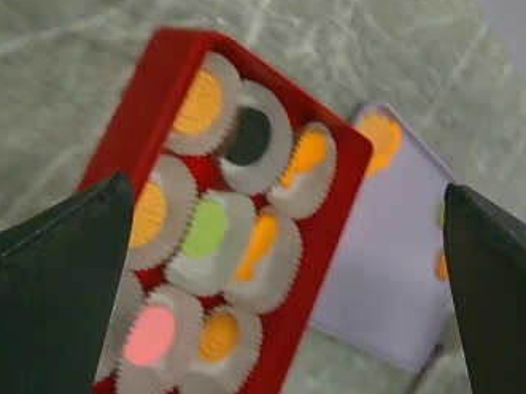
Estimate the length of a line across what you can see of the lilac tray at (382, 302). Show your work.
Physical size ≈ 24.1 cm
Edge pixels: (373, 353), (418, 138)
Size in the image = √((418 − 373)² + (353 − 138)²) = 220 px
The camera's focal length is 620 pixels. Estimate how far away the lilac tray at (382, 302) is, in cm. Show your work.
Depth = focal length × physical size ÷ size in the image = 620 × 24.1 ÷ 220 = 67.9 cm
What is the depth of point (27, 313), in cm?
9.6
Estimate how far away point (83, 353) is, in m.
0.119
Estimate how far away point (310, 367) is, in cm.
60.6
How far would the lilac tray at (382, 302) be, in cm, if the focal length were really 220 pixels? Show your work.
Depth = focal length × physical size ÷ size in the image = 220 × 24.1 ÷ 220 = 24.1 cm
